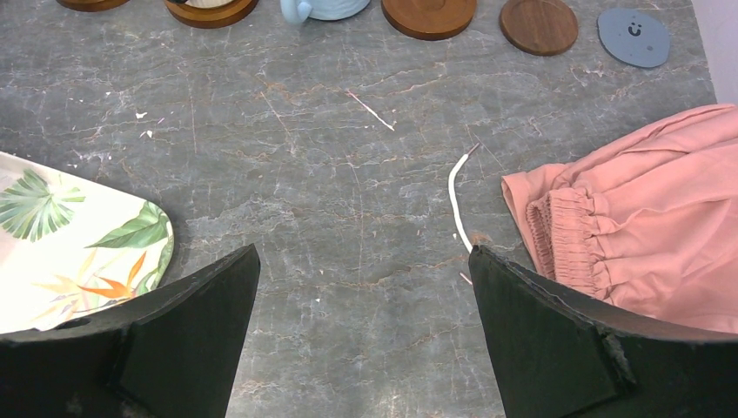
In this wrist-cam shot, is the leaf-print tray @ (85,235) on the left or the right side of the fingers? left
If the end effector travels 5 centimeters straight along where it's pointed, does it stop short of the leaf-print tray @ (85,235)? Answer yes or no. yes
